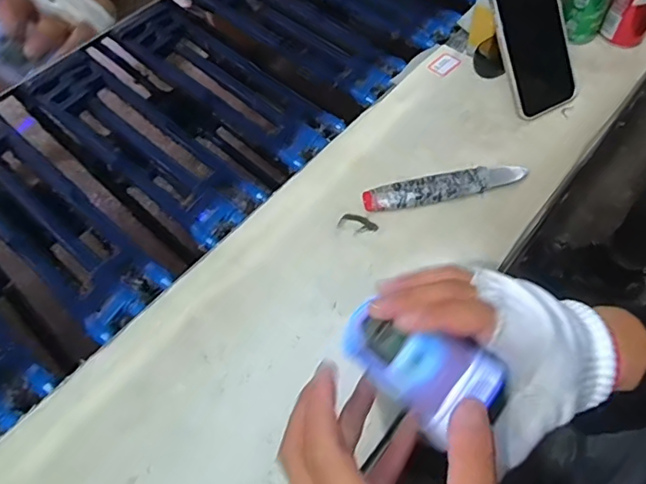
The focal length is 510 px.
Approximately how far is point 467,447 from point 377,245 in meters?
0.256

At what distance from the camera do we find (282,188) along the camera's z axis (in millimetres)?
533

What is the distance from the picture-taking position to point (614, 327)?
1.176ft

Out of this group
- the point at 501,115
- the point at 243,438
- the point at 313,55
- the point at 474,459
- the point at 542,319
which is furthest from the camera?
the point at 313,55

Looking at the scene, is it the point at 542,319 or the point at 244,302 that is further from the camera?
the point at 244,302

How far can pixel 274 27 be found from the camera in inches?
29.35

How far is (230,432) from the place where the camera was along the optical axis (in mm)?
429

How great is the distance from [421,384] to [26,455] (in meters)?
0.312

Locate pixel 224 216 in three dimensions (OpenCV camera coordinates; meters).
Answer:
(-0.111, -0.031, 0.598)

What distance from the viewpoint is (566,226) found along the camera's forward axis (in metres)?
1.232

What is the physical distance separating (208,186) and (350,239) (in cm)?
21.2

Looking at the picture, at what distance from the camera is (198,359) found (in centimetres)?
45.3

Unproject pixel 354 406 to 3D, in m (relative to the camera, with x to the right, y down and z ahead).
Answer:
(0.021, 0.103, 0.337)

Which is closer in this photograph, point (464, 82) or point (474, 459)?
point (474, 459)

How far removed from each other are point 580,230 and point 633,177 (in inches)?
10.47

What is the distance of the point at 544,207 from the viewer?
50.3 centimetres

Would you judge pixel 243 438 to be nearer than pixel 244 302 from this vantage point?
Yes

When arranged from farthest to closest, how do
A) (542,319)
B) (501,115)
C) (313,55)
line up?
(313,55), (501,115), (542,319)

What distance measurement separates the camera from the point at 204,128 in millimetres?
910

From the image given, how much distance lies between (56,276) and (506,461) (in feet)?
1.627

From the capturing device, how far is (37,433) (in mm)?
432

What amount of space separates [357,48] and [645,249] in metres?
0.658

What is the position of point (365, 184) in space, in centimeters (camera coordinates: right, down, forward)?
(4.4, -5.9, 51.9)
